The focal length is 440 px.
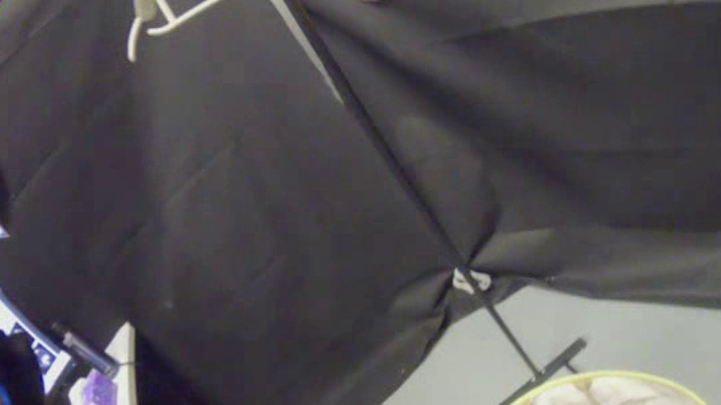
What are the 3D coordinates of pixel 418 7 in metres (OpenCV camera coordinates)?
(0.076, -0.456, 0.809)

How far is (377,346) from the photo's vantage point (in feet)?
4.215

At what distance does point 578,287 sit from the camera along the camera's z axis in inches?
40.09

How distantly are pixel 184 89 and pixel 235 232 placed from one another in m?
0.476

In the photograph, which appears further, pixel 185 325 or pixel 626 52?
pixel 185 325

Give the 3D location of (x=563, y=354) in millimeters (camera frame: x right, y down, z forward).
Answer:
(484, 426, 910)

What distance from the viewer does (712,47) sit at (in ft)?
1.583

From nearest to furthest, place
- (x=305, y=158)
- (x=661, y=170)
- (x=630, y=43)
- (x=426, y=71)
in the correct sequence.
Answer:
(x=630, y=43) → (x=661, y=170) → (x=426, y=71) → (x=305, y=158)

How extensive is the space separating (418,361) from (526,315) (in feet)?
1.227

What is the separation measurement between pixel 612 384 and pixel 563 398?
0.070 metres

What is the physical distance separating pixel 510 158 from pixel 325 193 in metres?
0.495

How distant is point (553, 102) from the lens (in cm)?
77.0

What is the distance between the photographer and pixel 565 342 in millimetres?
957

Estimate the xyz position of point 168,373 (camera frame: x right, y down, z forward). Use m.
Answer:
(-0.661, 0.539, 1.181)

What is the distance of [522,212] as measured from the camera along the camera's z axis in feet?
3.556

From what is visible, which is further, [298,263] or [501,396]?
[298,263]

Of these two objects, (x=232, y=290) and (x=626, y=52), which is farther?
(x=232, y=290)

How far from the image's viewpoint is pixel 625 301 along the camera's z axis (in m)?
0.938

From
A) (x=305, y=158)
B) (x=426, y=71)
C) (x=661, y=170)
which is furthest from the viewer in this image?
(x=305, y=158)

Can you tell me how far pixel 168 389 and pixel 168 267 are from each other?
0.420 meters

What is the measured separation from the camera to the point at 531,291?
1187 mm

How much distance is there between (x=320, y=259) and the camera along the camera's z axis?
4.111 feet

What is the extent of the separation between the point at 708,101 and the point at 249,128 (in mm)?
1005
